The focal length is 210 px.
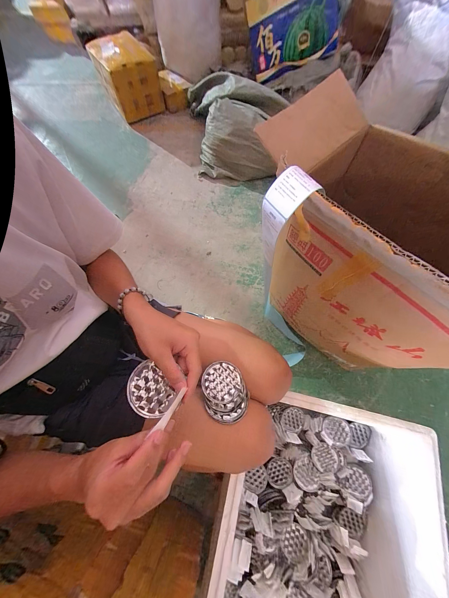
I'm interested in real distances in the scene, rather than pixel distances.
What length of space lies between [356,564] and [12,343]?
96.7 cm

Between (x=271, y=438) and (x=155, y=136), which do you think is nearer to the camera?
(x=271, y=438)

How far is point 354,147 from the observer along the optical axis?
49.2 cm

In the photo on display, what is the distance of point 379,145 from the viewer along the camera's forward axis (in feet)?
1.559

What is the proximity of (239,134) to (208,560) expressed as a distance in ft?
5.500

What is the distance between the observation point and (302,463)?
0.632m

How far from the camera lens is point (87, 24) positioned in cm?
158.4

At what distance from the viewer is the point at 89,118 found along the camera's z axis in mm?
1432

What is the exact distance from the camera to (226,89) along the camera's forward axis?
111.1cm

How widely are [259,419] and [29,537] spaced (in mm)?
485

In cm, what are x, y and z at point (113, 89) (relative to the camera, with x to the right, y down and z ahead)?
(-64.2, -121.2, 121.8)

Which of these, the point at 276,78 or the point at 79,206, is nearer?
the point at 79,206

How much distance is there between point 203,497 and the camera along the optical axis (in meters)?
0.677

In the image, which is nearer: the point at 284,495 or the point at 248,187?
the point at 284,495

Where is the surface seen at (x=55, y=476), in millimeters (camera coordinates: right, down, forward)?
(-225, 237, 282)

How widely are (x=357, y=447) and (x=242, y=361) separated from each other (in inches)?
20.98

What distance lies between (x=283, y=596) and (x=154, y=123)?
2088 mm

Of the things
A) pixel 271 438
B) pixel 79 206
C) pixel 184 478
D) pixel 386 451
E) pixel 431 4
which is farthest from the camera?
pixel 431 4

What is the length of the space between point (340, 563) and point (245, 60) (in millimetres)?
2195

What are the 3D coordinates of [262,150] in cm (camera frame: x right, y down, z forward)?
(18.9, -73.5, 104.6)

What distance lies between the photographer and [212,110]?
3.435ft

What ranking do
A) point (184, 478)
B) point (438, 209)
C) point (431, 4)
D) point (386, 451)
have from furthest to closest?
point (431, 4)
point (184, 478)
point (386, 451)
point (438, 209)

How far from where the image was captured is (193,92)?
1240mm
